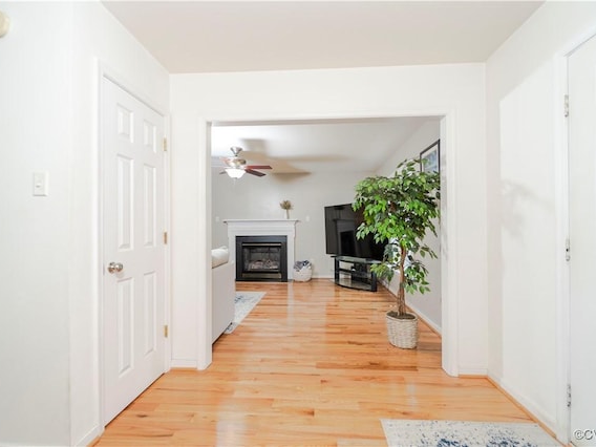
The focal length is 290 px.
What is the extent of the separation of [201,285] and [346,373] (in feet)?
4.42

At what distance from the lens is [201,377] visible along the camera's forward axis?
7.43ft

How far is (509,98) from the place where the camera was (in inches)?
76.9

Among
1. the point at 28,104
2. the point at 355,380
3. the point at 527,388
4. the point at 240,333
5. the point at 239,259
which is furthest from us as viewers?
the point at 239,259

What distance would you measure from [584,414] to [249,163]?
5.40m

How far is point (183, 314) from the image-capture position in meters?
2.39

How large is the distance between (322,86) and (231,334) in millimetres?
2604

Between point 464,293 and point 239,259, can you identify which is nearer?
point 464,293

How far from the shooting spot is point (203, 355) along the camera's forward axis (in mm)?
2373

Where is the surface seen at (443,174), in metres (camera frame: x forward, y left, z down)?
(2.37, -1.19, -0.40)

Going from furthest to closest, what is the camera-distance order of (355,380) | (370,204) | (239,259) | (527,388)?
(239,259) → (370,204) → (355,380) → (527,388)

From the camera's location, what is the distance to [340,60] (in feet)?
7.25

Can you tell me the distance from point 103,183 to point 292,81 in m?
1.56

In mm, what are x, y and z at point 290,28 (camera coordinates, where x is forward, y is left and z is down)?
(1853, 47, -1233)

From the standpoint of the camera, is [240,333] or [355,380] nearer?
[355,380]

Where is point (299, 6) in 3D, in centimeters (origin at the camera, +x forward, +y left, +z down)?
(167, -1, -124)

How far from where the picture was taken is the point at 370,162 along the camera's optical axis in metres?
5.77

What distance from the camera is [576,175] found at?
1.47 metres

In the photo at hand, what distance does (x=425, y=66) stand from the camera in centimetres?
228

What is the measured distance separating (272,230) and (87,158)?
5.18m

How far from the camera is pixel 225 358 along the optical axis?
2.58m

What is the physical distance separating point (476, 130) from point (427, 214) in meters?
0.74

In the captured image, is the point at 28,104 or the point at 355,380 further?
the point at 355,380
